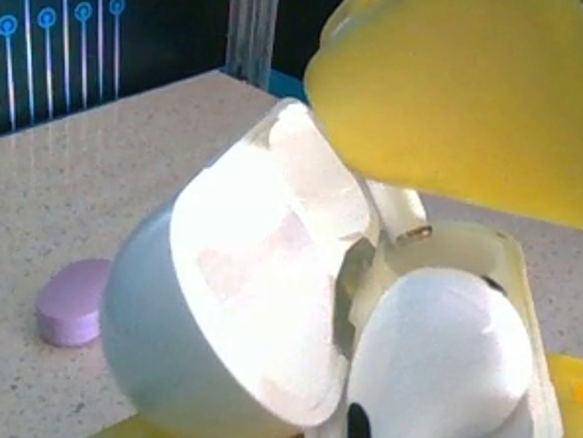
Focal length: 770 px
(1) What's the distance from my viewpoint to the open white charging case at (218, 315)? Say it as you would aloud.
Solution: Six centimetres
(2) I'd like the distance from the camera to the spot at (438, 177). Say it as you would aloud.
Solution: Eight centimetres
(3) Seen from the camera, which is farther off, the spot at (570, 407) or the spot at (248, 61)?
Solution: The spot at (248, 61)
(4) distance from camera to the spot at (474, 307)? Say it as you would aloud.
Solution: Six centimetres
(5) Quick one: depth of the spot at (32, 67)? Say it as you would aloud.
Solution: Seventy-one centimetres
